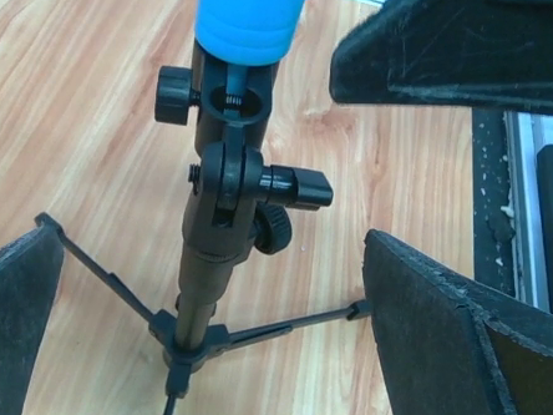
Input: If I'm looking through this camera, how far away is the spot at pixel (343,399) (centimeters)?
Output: It's 31.3 centimeters away.
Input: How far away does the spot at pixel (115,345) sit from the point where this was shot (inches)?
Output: Depth: 11.7 inches.
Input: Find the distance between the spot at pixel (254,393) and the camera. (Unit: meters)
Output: Its depth is about 0.303 meters.
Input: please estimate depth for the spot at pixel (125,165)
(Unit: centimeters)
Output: 35.9 centimeters or so.
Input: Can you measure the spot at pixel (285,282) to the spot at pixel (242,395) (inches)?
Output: Best guess: 2.9 inches.
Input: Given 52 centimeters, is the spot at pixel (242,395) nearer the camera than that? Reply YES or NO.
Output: YES
